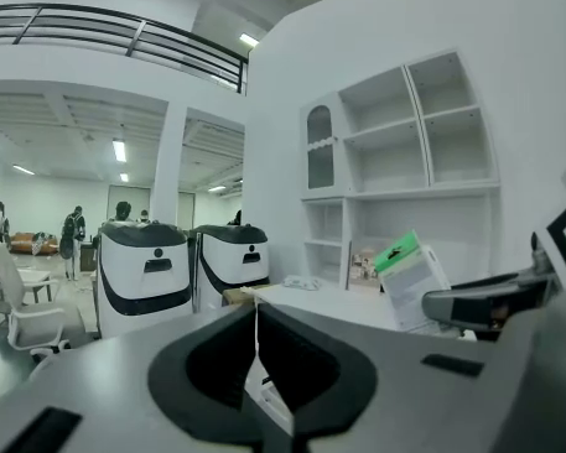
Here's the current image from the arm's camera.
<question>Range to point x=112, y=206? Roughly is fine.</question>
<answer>The camera is 360 centimeters from point x=112, y=206.</answer>
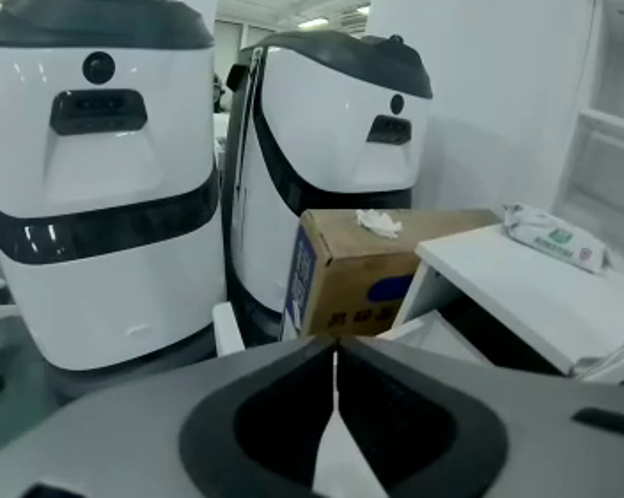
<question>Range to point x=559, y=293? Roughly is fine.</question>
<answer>The camera is 26 centimeters from point x=559, y=293.</answer>
